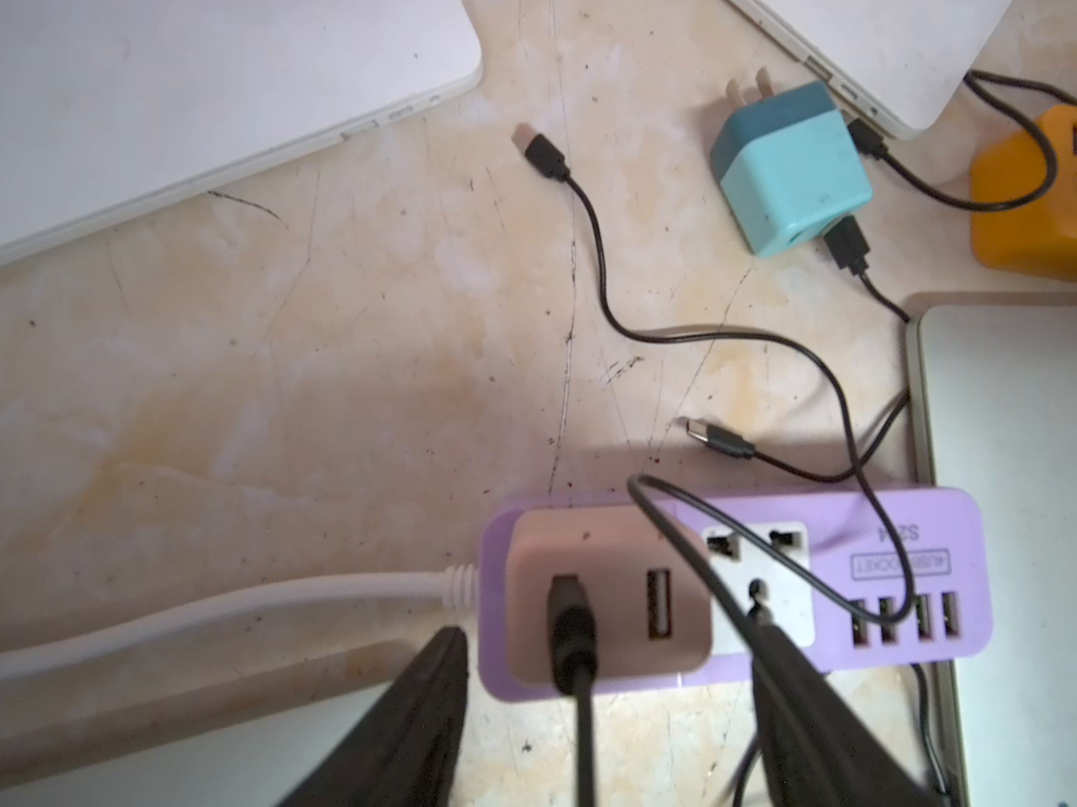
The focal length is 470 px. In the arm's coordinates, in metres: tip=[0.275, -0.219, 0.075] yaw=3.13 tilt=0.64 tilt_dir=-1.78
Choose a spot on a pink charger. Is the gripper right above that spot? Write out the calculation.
Pink charger: pixel (607, 604)
Going straight down, the gripper lands at: (604, 651)
Error right in the image ≈ -0.001 m
Error up in the image ≈ 0.012 m
Image right, in the arm's axes = (cos(yaw), sin(yaw)) = (cos(3.13), sin(3.13)) = (-1.000, 0.012)
Image up, in the arm's axes = (-sin(yaw), cos(yaw)) = (-0.012, -1.000)
Move = error right × image right + error up × image up = -0.001 × (-1.000, 0.012) + 0.012 × (-0.012, -1.000) = (0.001, -0.012) m
New position = tip + move = (0.275, -0.219) + (0.001, -0.012) = (0.276, -0.231) m
Length of the move = √(0.001² + (-0.012)²) = 0.012 m
Lined up (within 0.02 m)? 0.012 < 0.02, so yes
